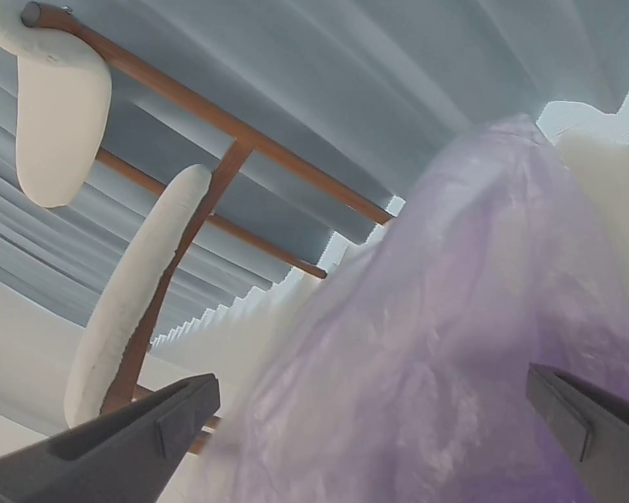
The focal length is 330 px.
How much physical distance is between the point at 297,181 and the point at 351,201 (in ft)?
0.442

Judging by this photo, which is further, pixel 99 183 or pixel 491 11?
pixel 99 183

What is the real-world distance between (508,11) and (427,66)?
0.465 ft

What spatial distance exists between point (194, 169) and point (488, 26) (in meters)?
0.462

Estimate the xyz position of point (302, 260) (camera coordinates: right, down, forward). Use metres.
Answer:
(-0.033, 0.023, 0.896)

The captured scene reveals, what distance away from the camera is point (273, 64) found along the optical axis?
0.446m

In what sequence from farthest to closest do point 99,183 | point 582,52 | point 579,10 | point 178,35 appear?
1. point 99,183
2. point 178,35
3. point 582,52
4. point 579,10

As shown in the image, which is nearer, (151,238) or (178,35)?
(151,238)

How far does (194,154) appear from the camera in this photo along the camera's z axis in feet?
2.135

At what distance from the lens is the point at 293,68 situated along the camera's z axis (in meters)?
0.454

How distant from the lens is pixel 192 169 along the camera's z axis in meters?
0.442

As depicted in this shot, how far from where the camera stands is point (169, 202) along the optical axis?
38.1cm

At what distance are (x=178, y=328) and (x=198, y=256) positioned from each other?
1203mm

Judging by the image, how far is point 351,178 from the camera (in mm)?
584

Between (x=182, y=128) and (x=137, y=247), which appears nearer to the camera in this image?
(x=137, y=247)

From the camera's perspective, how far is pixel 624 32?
27.1cm

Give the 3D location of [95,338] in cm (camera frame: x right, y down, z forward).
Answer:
(-20.5, 8.3, 28.8)

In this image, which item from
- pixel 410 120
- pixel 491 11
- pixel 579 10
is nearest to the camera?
pixel 579 10

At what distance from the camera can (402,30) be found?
35.4cm

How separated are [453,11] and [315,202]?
43.5 centimetres

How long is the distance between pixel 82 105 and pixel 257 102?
0.282m

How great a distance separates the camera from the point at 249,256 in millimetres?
964

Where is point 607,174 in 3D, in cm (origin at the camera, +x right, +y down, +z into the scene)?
(39.4, -9.8, 33.7)
